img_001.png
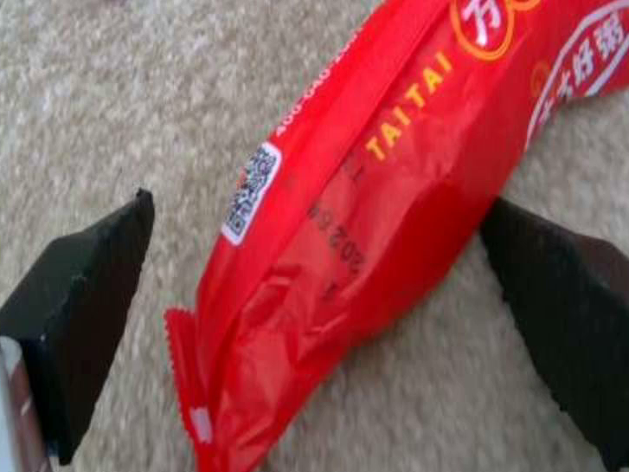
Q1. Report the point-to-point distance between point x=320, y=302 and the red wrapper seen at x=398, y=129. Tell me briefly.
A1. About 3.4 cm apart.

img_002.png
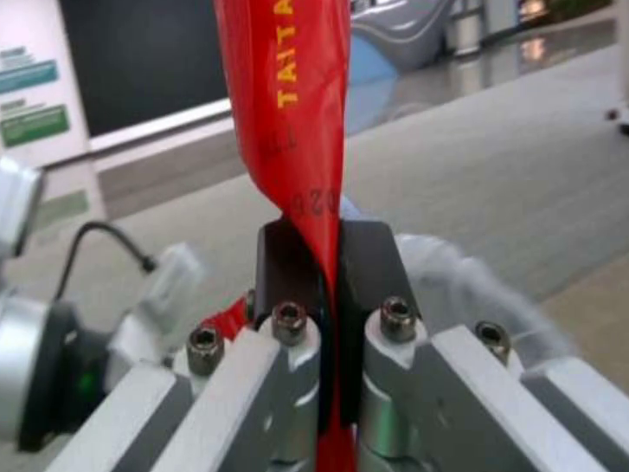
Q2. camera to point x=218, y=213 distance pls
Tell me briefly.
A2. Estimated at 210.7 cm.

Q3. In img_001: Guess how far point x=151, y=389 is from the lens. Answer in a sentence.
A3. I'd estimate 11.7 cm.

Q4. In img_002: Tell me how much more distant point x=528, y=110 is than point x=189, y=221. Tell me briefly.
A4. 49.4 cm, approximately.

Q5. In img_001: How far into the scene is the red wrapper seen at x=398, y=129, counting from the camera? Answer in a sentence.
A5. It's about 9.6 cm away.

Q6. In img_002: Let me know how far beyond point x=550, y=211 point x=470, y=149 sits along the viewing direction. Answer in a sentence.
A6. I'd say 78.6 cm.

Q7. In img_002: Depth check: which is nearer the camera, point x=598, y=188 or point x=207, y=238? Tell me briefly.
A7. point x=598, y=188

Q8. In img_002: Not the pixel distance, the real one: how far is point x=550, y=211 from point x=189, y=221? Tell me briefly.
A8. Roughly 153.8 cm in a straight line.

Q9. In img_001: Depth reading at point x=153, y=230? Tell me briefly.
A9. About 13.6 cm from the camera.

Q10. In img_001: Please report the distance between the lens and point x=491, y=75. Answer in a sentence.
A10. Its depth is about 10.0 cm.

